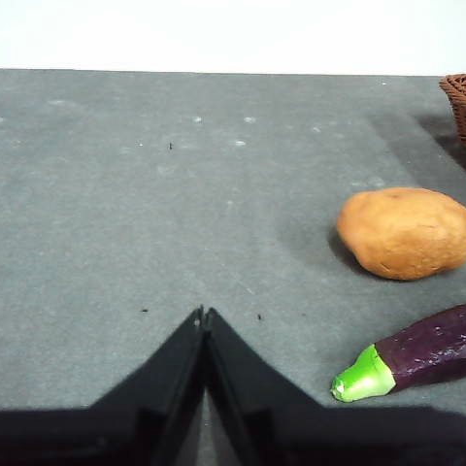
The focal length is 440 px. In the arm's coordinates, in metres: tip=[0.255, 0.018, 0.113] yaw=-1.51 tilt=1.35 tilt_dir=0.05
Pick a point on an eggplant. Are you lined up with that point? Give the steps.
Eggplant: at (459, 342)
Where the gripper would land if it went straight down: below the image
Offset right in the image ≈ 0.129 m
Offset up in the image ≈ 0.058 m
Image right, in the arm's axes = (cos(yaw), sin(yaw)) = (cos(-1.51), sin(-1.51)) = (0.061, -0.998)
Image up, in the arm's axes = (-sin(yaw), cos(yaw)) = (0.998, 0.061)
Move = offset right × image right + offset up × image up = 0.129 × (0.061, -0.998) + 0.058 × (0.998, 0.061) = (0.066, -0.125) m
Goal = tip + move = (0.255, 0.018) + (0.066, -0.125) = (0.321, -0.107) m
Distance to move = √(0.066² + (-0.125)²) = 0.141 m
Lined up (within 0.02 m)? 0.141 ≥ 0.02, so no
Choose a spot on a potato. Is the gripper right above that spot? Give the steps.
Potato: at (407, 233)
Where the gripper would land if it went straight down: below the image
Offset right in the image ≈ 0.128 m
Offset up in the image ≈ 0.135 m
Image right, in the arm's axes = (cos(yaw), sin(yaw)) = (cos(-1.51), sin(-1.51)) = (0.061, -0.998)
Image up, in the arm's axes = (-sin(yaw), cos(yaw)) = (0.998, 0.061)
Move = offset right × image right + offset up × image up = 0.128 × (0.061, -0.998) + 0.135 × (0.998, 0.061) = (0.143, -0.120) m
Goal = tip + move = (0.255, 0.018) + (0.143, -0.120) = (0.398, -0.102) m
Distance to move = √(0.143² + (-0.120)²) = 0.187 m
Lined up (within 0.02 m)? 0.187 ≥ 0.02, so no
